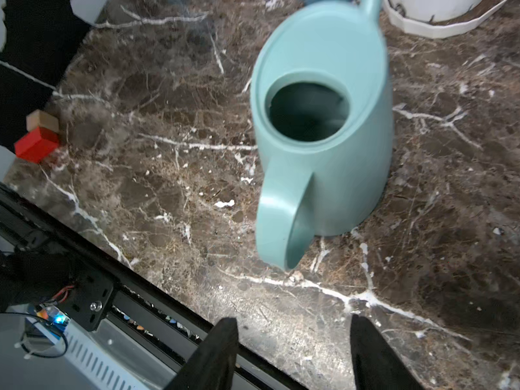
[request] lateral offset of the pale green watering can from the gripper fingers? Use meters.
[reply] 0.017 metres right
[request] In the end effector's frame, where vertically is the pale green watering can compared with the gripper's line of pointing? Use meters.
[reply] 0.087 metres up
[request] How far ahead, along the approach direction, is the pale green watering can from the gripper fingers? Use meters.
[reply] 0.088 metres
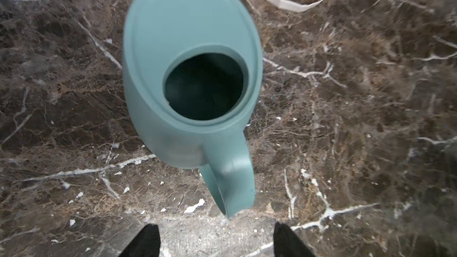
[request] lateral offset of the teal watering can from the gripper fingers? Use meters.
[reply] 0.013 metres left
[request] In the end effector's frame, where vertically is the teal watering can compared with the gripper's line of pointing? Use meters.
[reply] 0.079 metres up
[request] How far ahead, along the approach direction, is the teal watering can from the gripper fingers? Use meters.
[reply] 0.045 metres
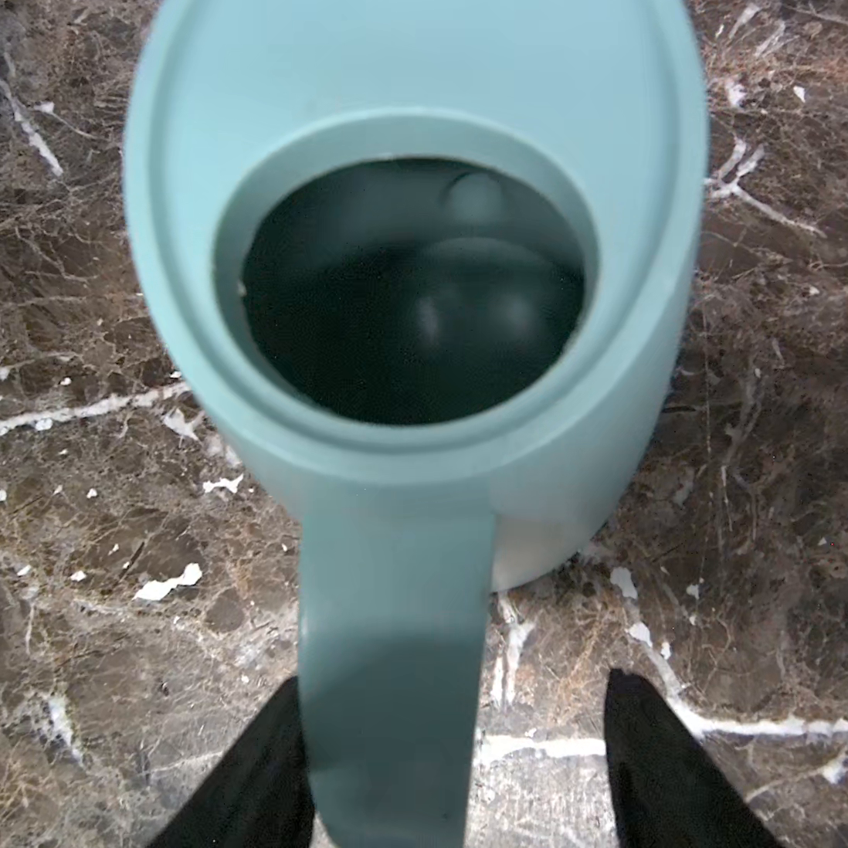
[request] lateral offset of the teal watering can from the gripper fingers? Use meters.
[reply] 0.007 metres left
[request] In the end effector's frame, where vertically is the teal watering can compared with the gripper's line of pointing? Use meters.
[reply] 0.087 metres up
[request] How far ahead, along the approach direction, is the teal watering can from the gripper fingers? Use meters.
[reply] 0.019 metres
